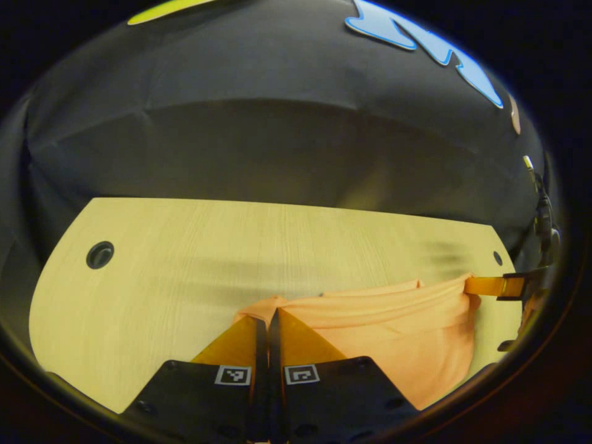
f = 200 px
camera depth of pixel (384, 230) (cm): 33.7
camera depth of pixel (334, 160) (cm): 29.8
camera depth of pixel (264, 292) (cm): 21.4
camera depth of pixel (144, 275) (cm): 19.0
